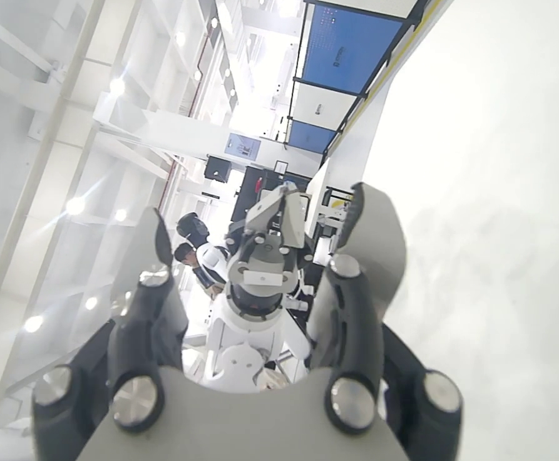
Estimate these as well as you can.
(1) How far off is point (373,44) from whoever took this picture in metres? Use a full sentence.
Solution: The camera sees point (373,44) at a depth of 3.05 metres.
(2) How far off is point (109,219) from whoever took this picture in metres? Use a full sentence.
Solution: The camera sees point (109,219) at a depth of 7.08 metres.
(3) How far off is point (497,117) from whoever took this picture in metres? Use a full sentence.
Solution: The camera sees point (497,117) at a depth of 0.28 metres.
